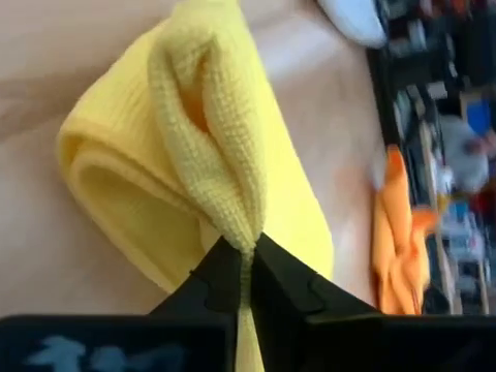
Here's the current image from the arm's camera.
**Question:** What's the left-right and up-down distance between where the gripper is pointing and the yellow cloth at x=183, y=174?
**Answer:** Correction is 18 mm to the left and 27 mm up.

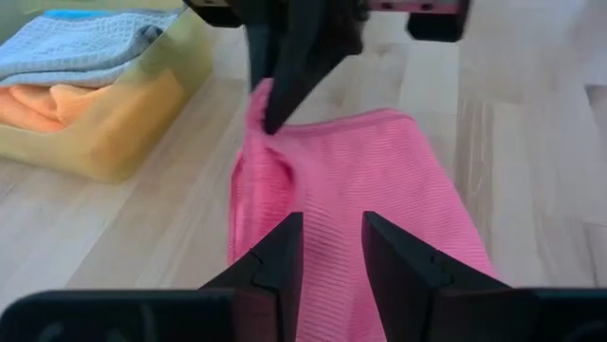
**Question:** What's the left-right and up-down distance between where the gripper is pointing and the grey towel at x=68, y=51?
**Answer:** Correction is 205 mm to the left and 65 mm up.

